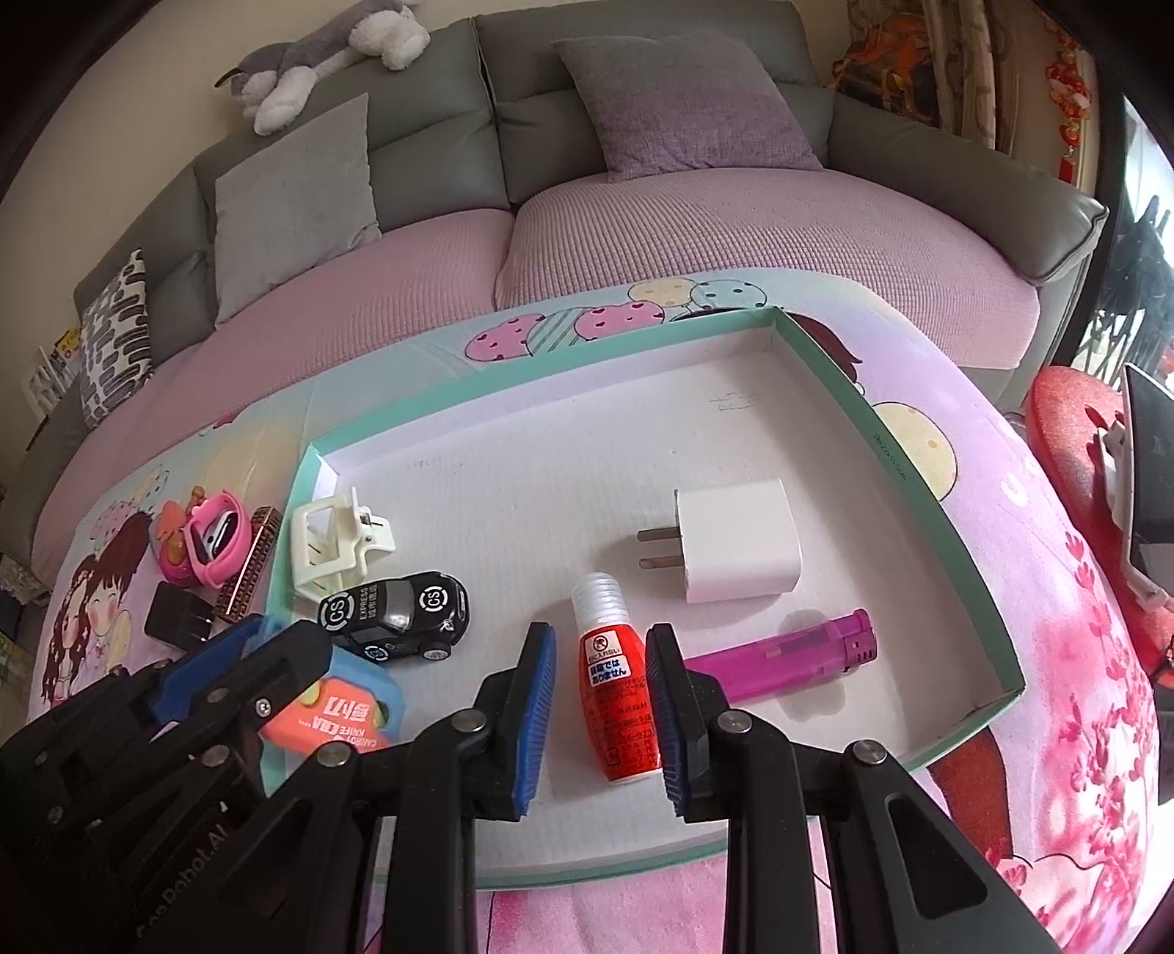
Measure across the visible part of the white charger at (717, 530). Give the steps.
Actual size ≈ 4.1 cm
Edges: (713, 488), (725, 599)
Apparent size = sqrt((725 - 713)^2 + (599 - 488)^2) = 112 px
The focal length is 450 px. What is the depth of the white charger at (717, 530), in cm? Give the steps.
Distance from the camera = focal length * actual size / apparent size = 450 * 4.1 / 112 = 16.5 cm
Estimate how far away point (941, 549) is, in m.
0.141
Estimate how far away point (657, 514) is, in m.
0.195
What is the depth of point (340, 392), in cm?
31.6
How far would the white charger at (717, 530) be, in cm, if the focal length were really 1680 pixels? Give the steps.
Distance from the camera = focal length * actual size / apparent size = 1680 * 4.1 / 112 = 61.5 cm
